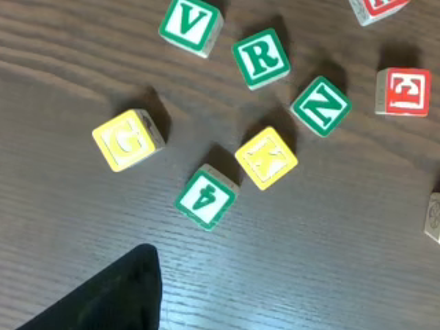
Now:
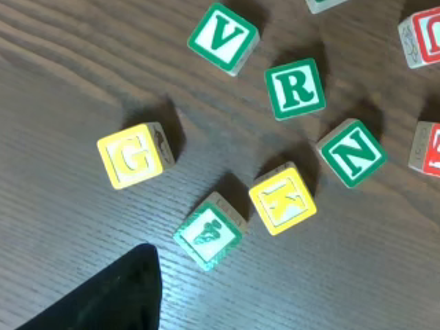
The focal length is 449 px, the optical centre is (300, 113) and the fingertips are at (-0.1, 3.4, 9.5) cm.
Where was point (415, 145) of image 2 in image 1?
[377, 92]
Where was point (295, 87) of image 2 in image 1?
[261, 55]
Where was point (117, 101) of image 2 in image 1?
[104, 97]
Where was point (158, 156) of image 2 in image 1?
[149, 136]
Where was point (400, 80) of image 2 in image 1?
[355, 38]
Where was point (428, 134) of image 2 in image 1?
[385, 79]
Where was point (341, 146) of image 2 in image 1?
[310, 101]
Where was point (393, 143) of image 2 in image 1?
[358, 95]
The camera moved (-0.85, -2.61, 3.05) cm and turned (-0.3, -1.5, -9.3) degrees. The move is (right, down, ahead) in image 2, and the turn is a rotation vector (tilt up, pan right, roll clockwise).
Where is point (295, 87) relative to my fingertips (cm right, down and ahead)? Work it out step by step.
Match in image 1: (261, 55)
Lens distortion: small
Without the rotation = (261, 55) rotated by (0.3, 1.5, 9.3) degrees = (283, 48)
Parallax in y = 48 - 87 = -39 px
Pixels from centre = 48 - 113 = -65 px
Depth = (focal length × move down - pixels from centre × move ahead) / parallax = (449 × (-2.61) - (-65) × 3.05) / (-39) = (-1171.89 - (-198.25)) / (-39) = -973.64 / (-39) = 25.0 cm
Right of the camera = (x - centre x) × depth / focal length = (295 - 300) × 25.0 / 449 = -0.3 cm
Down from the camera = (y - centre y) × depth / focal length = (87 - 113) × 25.0 / 449 = -1.4 cm
From the fingertips = (right, down, depth) - fingertips = (-0.3, -1.4, 25.0) - (-0.1, 3.4, 9.5) = (-0.2, -4.8, 15.5) cm
Is that point where the fingertips would close? no
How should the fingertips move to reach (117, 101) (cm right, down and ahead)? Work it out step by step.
Match in image 1: (104, 97)
Lens distortion: small
Without the rotation = (104, 97) rotated by (0.3, 1.5, 9.3) degrees = (123, 65)
Parallax in y = 65 - 101 = -36 px
Pixels from centre = 65 - 113 = -48 px
Depth = (focal length × move down - pixels from centre × move ahead) / parallax = (449 × (-2.61) - (-48) × 3.05) / (-36) = (-1171.89 - (-146.4)) / (-36) = -1025.49 / (-36) = 28.5 cm
Right of the camera = (x - centre x) × depth / focal length = (117 - 300) × 28.5 / 449 = -11.6 cm
Down from the camera = (y - centre y) × depth / focal length = (101 - 113) × 28.5 / 449 = -0.8 cm
From the fingertips = (right, down, depth) - fingertips = (-11.6, -0.8, 28.5) - (-0.1, 3.4, 9.5) = (-11.5, -4.2, 19.0) cm
Is that point where the fingertips would close? no
